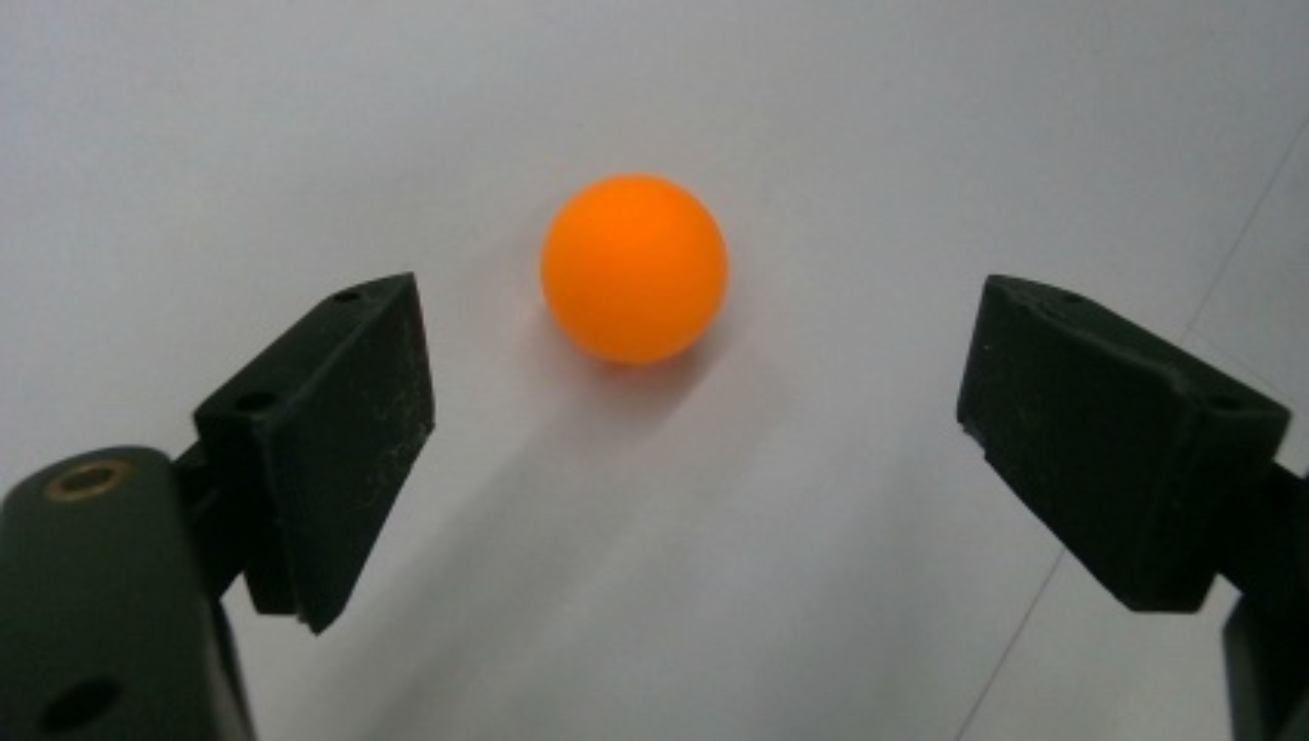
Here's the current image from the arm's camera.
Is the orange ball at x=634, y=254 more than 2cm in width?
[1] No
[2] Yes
2

